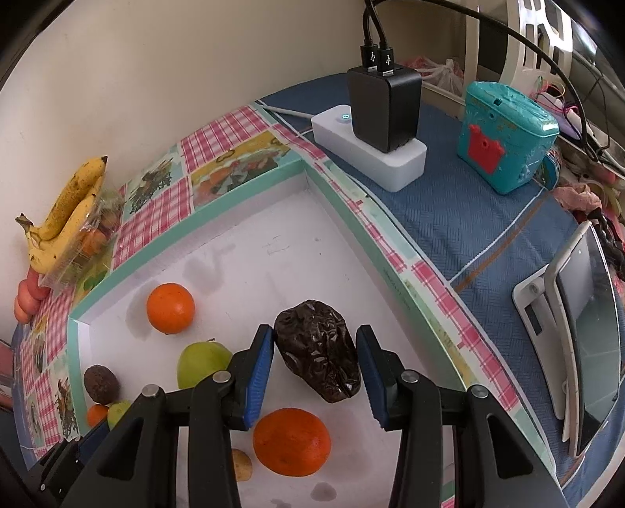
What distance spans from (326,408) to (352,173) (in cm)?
18.1

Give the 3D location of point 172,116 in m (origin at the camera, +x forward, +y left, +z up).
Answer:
(0.293, 0.221, 0.224)

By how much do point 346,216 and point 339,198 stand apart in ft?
0.04

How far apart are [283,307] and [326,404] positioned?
64 millimetres

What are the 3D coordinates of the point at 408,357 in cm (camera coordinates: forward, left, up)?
(11.9, -5.4, -5.7)

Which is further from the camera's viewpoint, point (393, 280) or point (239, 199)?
point (239, 199)

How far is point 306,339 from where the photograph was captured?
0.338 ft

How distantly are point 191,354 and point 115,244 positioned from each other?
23.6cm

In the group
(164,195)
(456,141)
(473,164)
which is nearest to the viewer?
(473,164)

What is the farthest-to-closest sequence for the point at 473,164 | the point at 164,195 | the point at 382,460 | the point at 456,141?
the point at 164,195 → the point at 456,141 → the point at 473,164 → the point at 382,460

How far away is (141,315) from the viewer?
0.16m

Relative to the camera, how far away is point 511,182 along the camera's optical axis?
151mm

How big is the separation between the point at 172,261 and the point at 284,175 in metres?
0.12

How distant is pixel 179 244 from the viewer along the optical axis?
0.17 metres

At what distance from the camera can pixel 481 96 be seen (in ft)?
0.41

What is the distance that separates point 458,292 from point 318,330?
9.6 centimetres

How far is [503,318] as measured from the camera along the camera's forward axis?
119mm

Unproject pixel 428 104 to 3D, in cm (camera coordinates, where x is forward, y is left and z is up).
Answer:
(26.0, -15.9, 21.0)

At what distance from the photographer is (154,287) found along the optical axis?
174 millimetres

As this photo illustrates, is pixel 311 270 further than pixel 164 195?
No

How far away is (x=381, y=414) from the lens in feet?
0.21

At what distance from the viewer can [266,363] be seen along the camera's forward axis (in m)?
0.09

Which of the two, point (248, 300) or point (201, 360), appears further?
point (248, 300)
